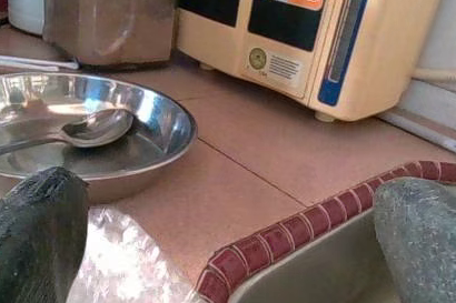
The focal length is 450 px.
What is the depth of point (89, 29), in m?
0.41
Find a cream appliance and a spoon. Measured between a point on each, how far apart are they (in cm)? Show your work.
Cream appliance: at (311, 7), depth: about 35.0 cm
Spoon: at (101, 127), depth: about 30.2 cm
Offset in the image plane: about 18.3 cm
Depth offset = 35.0 - 30.2 = 4.8 cm
Total distance = sqrt(offset in the image plane^2 + depth offset^2) = sqrt(18.3^2 + 4.8^2) = 18.9 cm
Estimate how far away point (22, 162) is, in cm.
26.9
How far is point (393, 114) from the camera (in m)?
0.43
